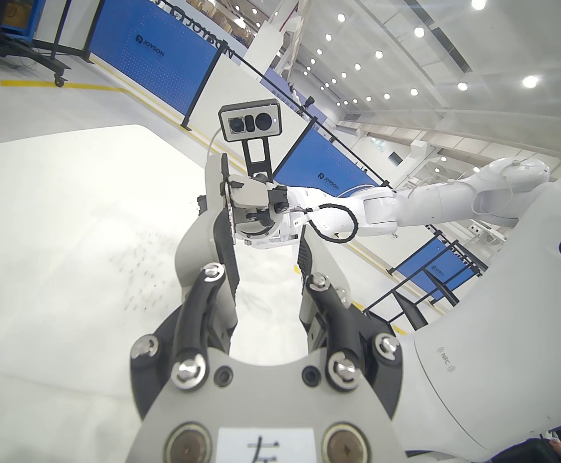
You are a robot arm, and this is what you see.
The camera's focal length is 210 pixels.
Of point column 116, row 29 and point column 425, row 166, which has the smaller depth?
I'd say point column 116, row 29.
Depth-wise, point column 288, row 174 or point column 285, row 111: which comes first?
Going with point column 285, row 111.
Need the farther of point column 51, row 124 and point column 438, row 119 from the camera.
Point column 438, row 119 is more distant.
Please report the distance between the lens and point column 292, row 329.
Looks like 0.4m.
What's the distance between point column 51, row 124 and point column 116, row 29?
Close to 2.0m.
